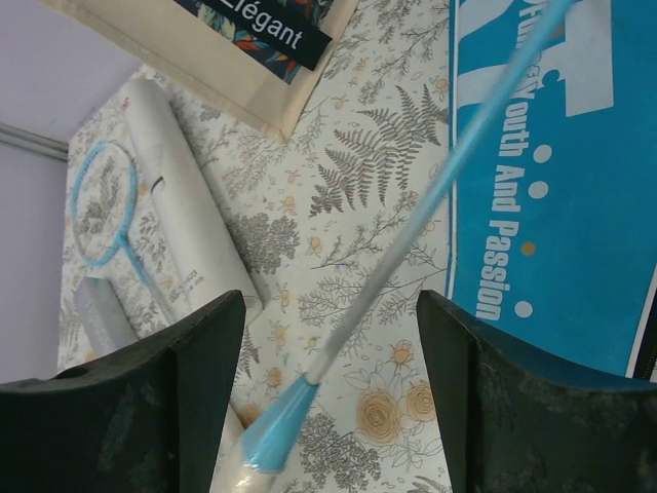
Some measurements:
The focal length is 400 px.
What distance is point [566, 108] from the camera at (millimetres)?
254 mm
Estimate how far from the lens point [209, 347] is. Use millimetres.
112 mm
Estimate the camera's range to point [55, 39]. Use millimetres.
618 mm
